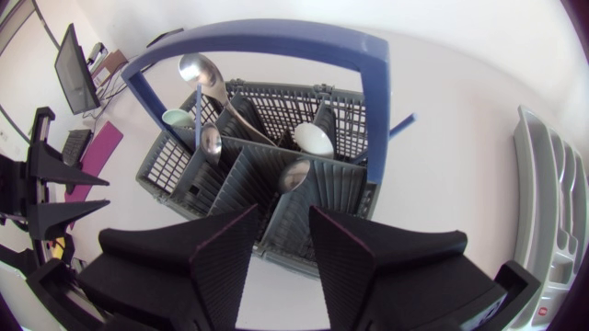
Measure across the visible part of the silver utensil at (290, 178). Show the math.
Real size ~ 3.0 cm
Opposite edges: (279, 190), (308, 160)
Size in pixels = sqrt((308 - 279)**2 + (190 - 160)**2) = 42 px
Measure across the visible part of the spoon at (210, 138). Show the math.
Real size ~ 3.6 cm
Opposite edges: (210, 122), (210, 162)
Size in pixels = 162 - 122 = 40 px
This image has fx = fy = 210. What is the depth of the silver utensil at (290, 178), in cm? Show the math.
Distance = focal length * real size / size in pixels = 210 * 3.0 / 42 = 15.0 cm
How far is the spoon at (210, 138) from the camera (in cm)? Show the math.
Distance = focal length * real size / size in pixels = 210 * 3.6 / 40 = 18.9 cm
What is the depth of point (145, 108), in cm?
16.9
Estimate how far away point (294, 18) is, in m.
0.564
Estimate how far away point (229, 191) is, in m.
0.160
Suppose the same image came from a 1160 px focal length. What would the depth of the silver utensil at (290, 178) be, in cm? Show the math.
Distance = focal length * real size / size in pixels = 1160 * 3.0 / 42 = 82.9 cm
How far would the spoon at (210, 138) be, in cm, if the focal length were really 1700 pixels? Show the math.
Distance = focal length * real size / size in pixels = 1700 * 3.6 / 40 = 153.0 cm
